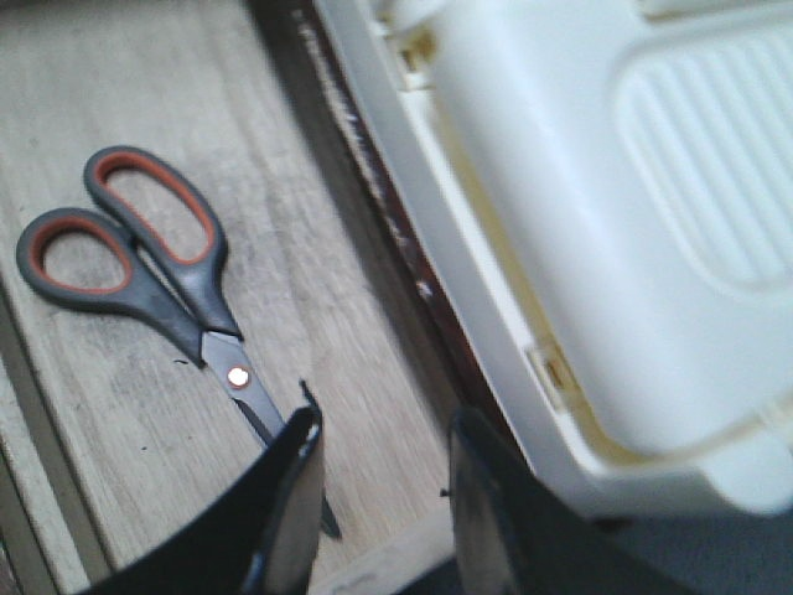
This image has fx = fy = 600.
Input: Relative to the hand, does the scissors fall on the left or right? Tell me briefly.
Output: Left, I think.
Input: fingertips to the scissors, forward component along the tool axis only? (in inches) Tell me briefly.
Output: That'd be 5.5 inches.
